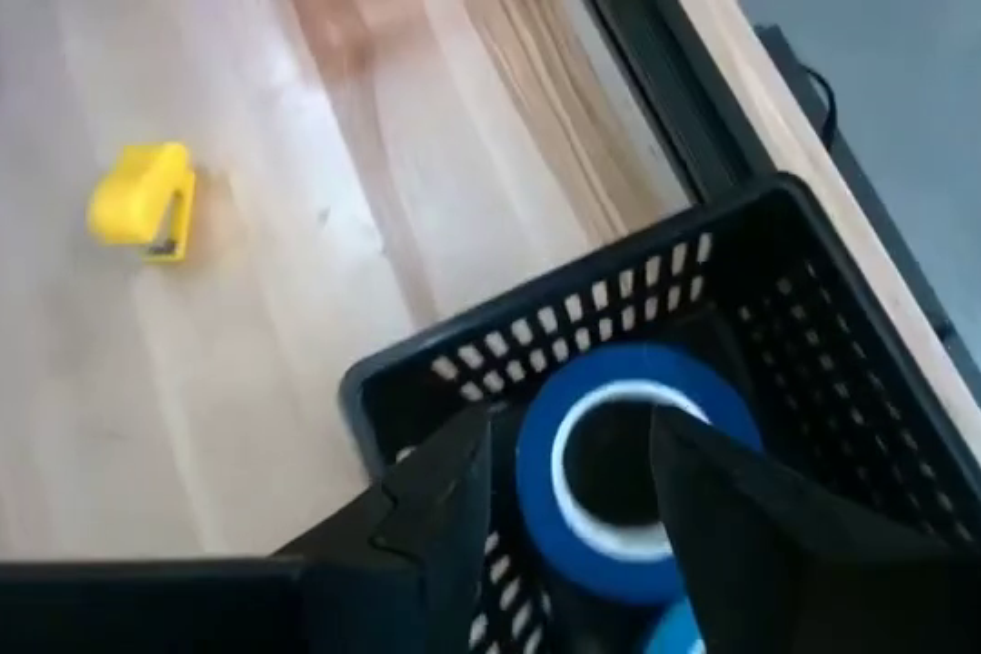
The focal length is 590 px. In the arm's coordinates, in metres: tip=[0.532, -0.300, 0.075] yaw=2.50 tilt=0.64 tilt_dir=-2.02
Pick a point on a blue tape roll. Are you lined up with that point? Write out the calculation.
Blue tape roll: pixel (614, 560)
Spot straight below the gripper: (587, 442)
Offset right in the picture ≈ 0.006 m
Offset up in the picture ≈ -0.028 m
Picture right, in the arm's axes = (cos(yaw), sin(yaw)) = (cos(2.50), sin(2.50)) = (-0.801, 0.598)
Picture up, in the arm's axes = (-sin(yaw), cos(yaw)) = (-0.598, -0.801)
Move = offset right * picture right + offset up * picture up = 0.006 * (-0.801, 0.598) + (-0.028) * (-0.598, -0.801) = (0.012, 0.026) m
Goal = tip + move = (0.532, -0.300) + (0.012, 0.026) = (0.544, -0.274) m
Distance to move = sqrt(0.012^2 + 0.026^2) = 0.029 m
Lined up (within 0.02 m)? 0.029 >= 0.02, so no
